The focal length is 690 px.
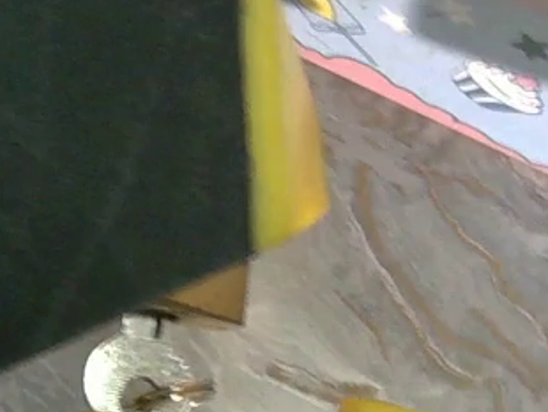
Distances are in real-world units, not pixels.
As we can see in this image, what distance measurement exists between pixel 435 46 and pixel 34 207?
9.6 cm

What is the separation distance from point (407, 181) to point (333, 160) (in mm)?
17

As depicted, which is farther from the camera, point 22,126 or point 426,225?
point 426,225

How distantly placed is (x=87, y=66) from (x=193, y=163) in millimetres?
14

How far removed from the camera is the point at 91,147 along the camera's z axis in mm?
62

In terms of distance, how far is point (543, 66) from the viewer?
123 millimetres

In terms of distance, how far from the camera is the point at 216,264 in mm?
69

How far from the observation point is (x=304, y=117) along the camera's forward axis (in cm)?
8.7

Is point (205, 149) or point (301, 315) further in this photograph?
point (301, 315)

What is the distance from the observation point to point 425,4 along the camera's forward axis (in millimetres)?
123

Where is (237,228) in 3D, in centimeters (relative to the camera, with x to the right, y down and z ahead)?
(-0.4, 0.2, 7.1)

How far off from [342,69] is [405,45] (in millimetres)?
25

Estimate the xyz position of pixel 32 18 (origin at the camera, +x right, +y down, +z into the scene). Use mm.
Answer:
(-22, -17, 61)

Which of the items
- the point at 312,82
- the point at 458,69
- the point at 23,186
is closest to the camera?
the point at 23,186

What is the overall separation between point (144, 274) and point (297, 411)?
95 mm

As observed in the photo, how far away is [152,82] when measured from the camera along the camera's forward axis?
67mm

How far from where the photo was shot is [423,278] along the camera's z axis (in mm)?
154

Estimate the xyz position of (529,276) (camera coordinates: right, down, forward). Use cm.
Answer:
(5.4, 1.5, 15.3)

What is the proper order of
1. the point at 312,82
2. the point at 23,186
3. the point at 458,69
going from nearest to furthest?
the point at 23,186 < the point at 458,69 < the point at 312,82

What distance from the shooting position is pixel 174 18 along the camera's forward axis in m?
0.07

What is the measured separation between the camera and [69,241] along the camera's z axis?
0.06 metres

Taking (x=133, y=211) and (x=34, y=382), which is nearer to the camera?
(x=133, y=211)

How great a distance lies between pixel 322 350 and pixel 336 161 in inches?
1.68
